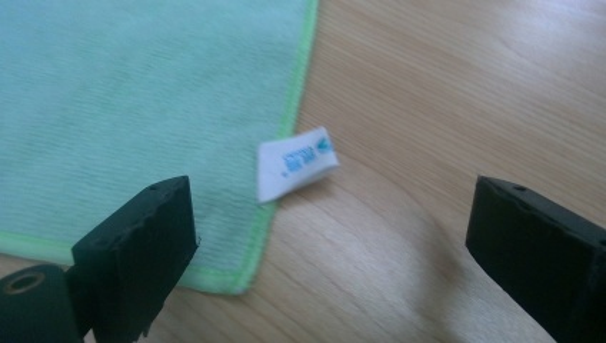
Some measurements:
Query: What would the coordinates of the small white care label be in the camera's reference frame (x right, y down, z forward), in mm?
Result: (-2, -4, 117)
